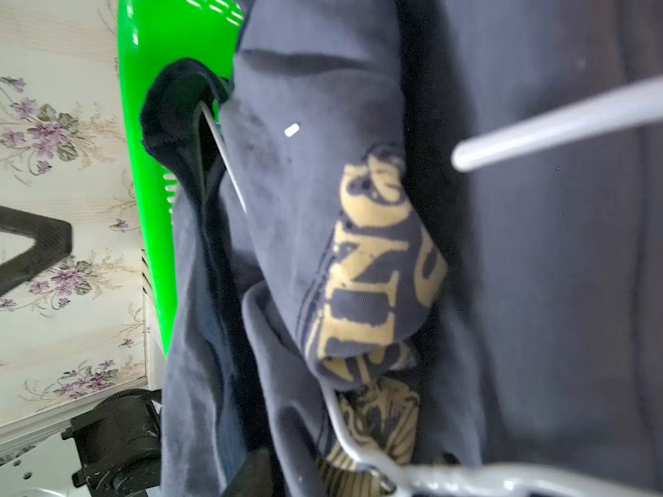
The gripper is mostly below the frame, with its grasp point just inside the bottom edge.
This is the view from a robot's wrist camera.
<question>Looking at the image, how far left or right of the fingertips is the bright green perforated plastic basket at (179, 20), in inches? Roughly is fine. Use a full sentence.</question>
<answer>With respect to the gripper tips, the lateral displacement of the bright green perforated plastic basket at (179, 20) is 4 in to the left.</answer>
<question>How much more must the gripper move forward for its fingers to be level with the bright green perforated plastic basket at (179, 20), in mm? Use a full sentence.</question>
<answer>Looking down the gripper's axis, the fingertips are behind the bright green perforated plastic basket at (179, 20) by 195 mm.</answer>
